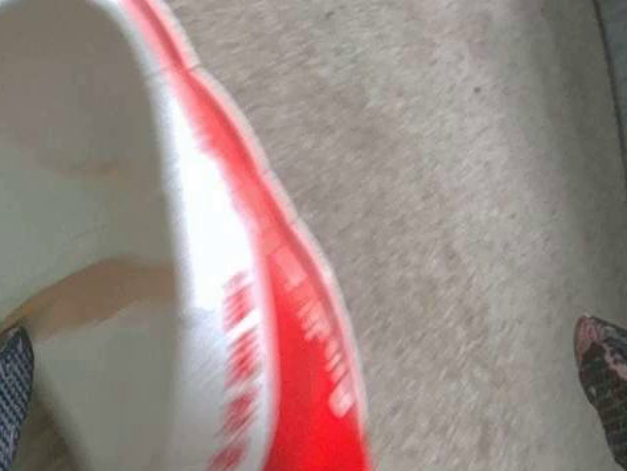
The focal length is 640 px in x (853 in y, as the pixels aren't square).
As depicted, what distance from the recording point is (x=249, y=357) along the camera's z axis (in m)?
0.151

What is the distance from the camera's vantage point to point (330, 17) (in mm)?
316

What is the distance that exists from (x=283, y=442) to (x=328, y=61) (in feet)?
0.572

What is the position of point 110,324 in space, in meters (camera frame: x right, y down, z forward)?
(-0.047, 0.015, 0.145)

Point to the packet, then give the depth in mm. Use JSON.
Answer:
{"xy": [140, 248], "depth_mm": 140}

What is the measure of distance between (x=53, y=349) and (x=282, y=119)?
5.54 inches

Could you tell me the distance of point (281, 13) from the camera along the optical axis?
29.1cm

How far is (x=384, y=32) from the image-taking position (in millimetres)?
347

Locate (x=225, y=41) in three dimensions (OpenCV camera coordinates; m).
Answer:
(-0.035, -0.057, 0.259)

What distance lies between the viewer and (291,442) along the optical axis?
0.534 feet

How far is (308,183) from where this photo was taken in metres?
0.268

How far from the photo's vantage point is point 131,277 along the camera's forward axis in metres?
0.142

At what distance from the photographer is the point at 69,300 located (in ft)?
0.485
